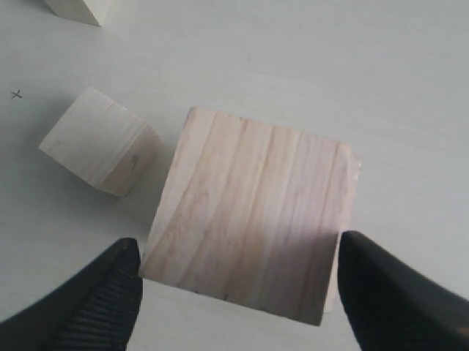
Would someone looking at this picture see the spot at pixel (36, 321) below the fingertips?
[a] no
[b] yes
[b] yes
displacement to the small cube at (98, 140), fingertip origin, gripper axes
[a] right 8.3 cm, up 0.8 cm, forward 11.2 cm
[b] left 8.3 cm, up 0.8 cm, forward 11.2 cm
[b] left 8.3 cm, up 0.8 cm, forward 11.2 cm
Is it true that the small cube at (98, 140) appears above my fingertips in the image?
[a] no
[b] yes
[b] yes
